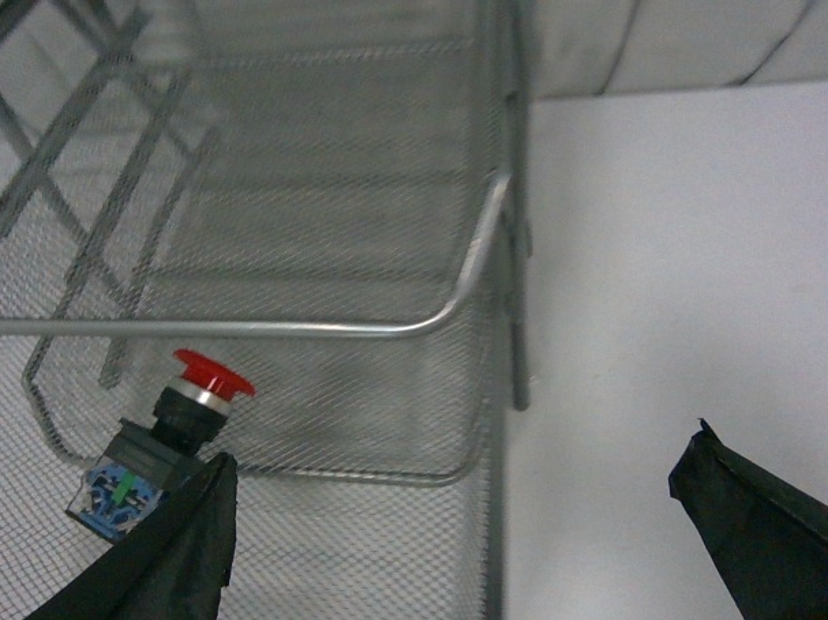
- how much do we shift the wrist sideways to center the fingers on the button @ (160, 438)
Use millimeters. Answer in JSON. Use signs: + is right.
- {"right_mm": -111}
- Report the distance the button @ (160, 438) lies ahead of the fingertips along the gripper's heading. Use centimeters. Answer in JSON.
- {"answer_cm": 10.8}
